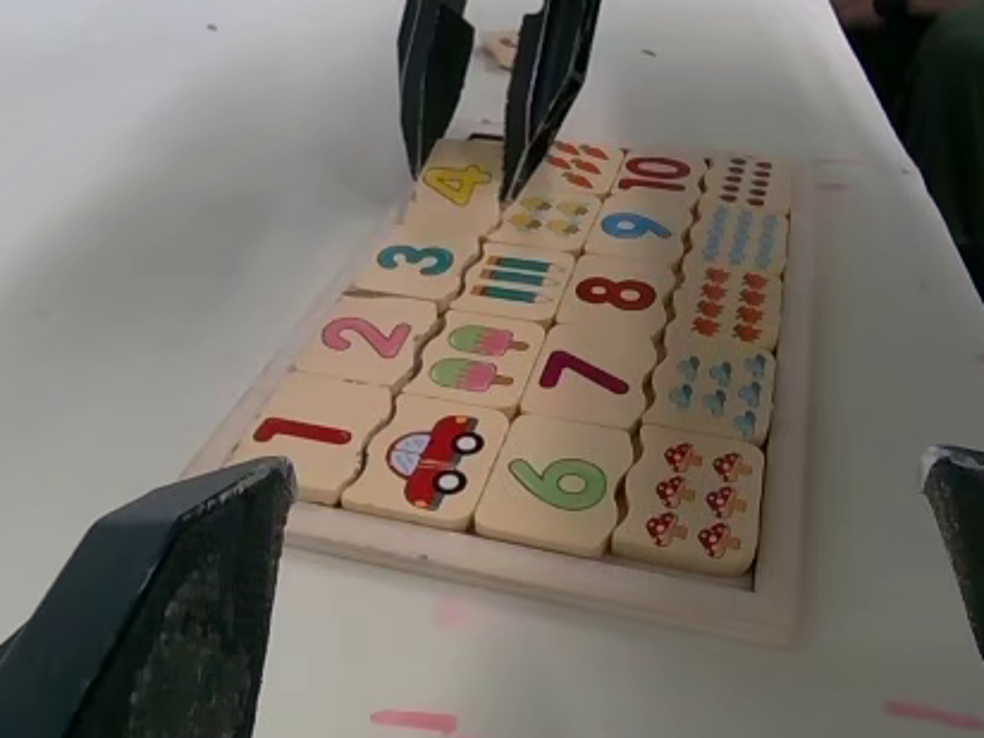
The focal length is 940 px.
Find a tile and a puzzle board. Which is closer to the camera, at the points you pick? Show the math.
Tile: pixel (552, 493), depth ≈ 19.9 cm
Puzzle board: pixel (548, 400), depth ≈ 22.2 cm
Comparison: 19.9 < 22.2
Answer: tile
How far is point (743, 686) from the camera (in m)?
0.168
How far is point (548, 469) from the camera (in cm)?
20.4
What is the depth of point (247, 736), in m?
0.086
